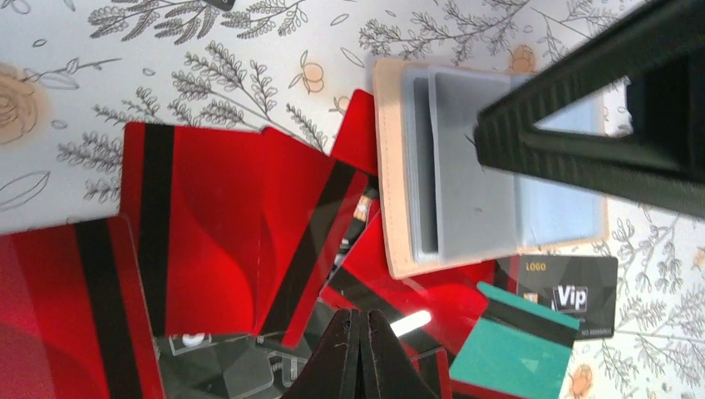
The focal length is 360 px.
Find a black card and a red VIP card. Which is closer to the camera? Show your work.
Black card: at (569, 283), depth ≈ 22.3 cm
Red VIP card: at (192, 168), depth ≈ 14.8 cm
Compare the depths: 14.8 < 22.3
Closer: red VIP card
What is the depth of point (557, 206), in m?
0.209
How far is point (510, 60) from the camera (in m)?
0.207
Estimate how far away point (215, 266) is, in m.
0.150
